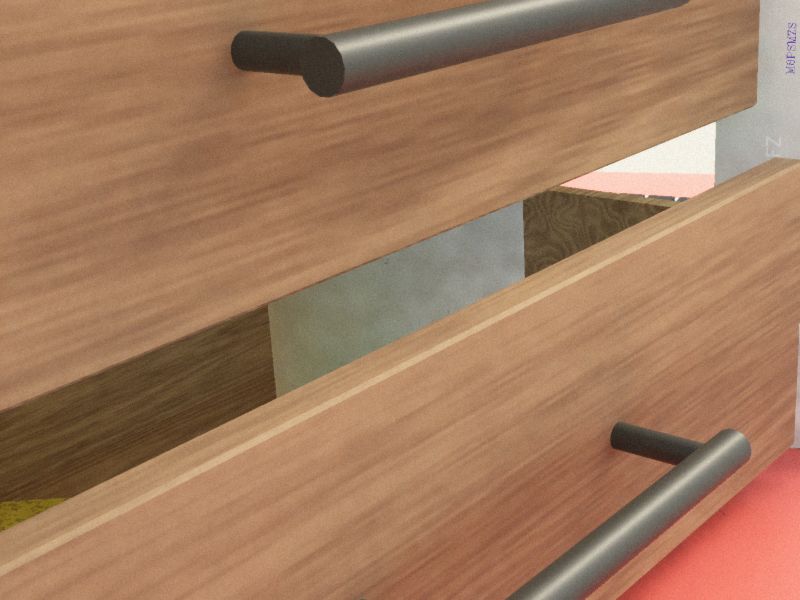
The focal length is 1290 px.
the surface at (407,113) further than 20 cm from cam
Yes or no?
Yes
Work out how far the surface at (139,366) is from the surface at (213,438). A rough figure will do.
Around 26 cm
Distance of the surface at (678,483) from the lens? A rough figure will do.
Around 32 cm
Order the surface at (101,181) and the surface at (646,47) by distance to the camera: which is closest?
The surface at (101,181)
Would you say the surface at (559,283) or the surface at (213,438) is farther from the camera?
The surface at (559,283)
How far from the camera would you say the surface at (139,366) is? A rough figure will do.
Around 50 cm
